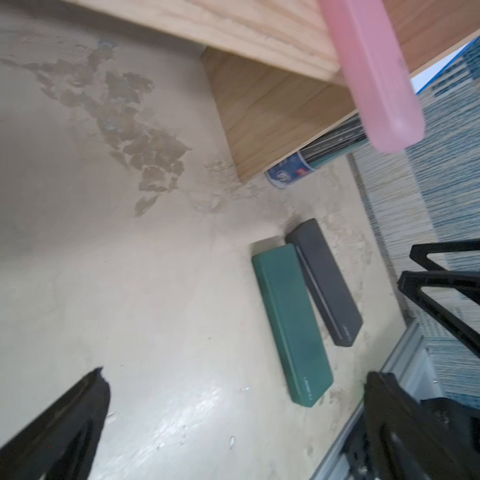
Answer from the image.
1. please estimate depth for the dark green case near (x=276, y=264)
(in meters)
Looks like 0.376 meters.
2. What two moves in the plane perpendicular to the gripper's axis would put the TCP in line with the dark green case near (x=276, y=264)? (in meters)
It's 0.053 meters to the right and 0.118 meters down in the gripper's frame.
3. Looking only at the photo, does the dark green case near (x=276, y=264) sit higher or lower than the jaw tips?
The dark green case near (x=276, y=264) is higher in the photo.
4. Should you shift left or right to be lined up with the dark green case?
The dark green case? right.
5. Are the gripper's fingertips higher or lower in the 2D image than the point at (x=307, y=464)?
The gripper's fingertips are higher in the 2D image.
